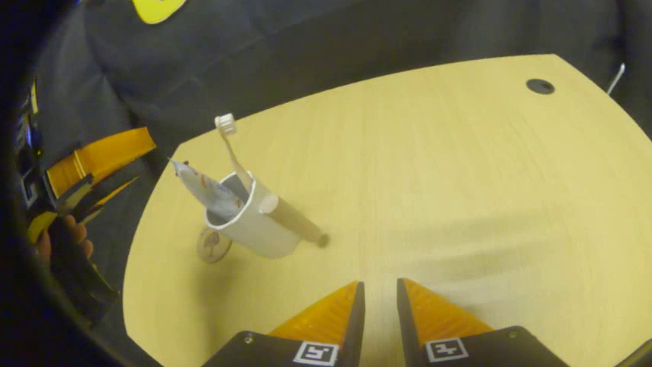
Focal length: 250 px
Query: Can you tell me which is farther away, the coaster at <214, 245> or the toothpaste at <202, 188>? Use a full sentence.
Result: In this photo, of the coaster at <214, 245> and the toothpaste at <202, 188>, the more distant one is the coaster.
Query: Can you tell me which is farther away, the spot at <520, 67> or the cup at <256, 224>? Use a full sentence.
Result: In this photo, of the spot at <520, 67> and the cup at <256, 224>, the more distant one is the spot at <520, 67>.
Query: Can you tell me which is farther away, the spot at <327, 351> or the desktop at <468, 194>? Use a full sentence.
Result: In this photo, of the spot at <327, 351> and the desktop at <468, 194>, the more distant one is the desktop at <468, 194>.
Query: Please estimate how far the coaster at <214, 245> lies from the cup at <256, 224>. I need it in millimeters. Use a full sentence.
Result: The segment joining the coaster at <214, 245> and the cup at <256, 224> has a length of 176 mm.
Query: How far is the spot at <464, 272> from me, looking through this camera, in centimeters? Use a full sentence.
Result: Measured from the camera, the spot at <464, 272> is 19.3 cm away.
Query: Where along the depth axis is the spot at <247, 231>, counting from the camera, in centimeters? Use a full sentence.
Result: From the lens, the spot at <247, 231> is about 24.2 cm away.
